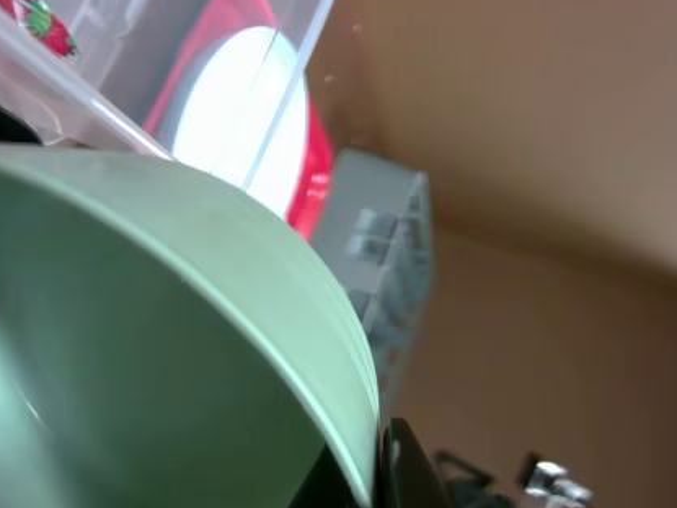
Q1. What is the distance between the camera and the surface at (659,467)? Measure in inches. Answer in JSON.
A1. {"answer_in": 39.1}

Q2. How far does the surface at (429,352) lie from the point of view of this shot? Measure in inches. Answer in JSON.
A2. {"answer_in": 45.3}

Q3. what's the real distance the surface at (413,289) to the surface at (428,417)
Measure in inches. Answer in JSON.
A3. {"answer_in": 12.9}

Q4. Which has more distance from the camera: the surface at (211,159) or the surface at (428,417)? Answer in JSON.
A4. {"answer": "surface at (428,417)"}

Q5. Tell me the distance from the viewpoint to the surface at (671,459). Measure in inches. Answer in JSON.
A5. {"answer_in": 39.1}

